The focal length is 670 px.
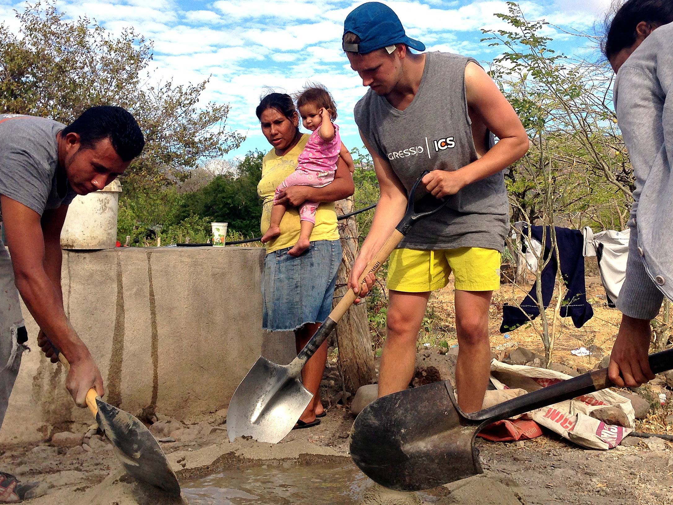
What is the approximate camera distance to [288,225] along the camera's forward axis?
3.73 meters

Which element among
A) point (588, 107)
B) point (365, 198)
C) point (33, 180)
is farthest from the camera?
point (365, 198)

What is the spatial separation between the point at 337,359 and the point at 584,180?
255cm

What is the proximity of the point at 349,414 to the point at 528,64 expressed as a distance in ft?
8.72

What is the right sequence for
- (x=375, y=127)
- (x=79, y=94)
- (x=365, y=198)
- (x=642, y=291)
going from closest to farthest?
(x=642, y=291), (x=375, y=127), (x=365, y=198), (x=79, y=94)

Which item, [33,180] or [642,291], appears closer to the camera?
[642,291]

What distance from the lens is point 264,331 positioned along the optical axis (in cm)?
411

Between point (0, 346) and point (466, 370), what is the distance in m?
1.96

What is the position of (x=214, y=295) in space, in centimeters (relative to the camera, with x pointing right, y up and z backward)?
(-70, -25, -393)

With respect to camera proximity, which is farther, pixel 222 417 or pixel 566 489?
pixel 222 417

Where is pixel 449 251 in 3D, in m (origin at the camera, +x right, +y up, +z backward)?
(0.52, 0.01, -3.00)

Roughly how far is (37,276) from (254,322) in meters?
1.79

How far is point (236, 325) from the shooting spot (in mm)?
4001

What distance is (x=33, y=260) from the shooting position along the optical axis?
7.89ft

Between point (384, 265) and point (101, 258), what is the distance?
446cm

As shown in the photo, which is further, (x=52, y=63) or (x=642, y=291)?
(x=52, y=63)

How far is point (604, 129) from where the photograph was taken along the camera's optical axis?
16.0 ft

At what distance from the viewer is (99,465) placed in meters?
3.27

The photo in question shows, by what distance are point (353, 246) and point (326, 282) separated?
0.57 m

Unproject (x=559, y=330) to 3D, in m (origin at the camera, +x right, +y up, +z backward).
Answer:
(2.39, -0.84, -6.98)

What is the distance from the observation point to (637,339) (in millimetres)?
1674

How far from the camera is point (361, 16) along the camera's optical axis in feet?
8.62

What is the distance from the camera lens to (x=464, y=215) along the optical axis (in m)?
2.94
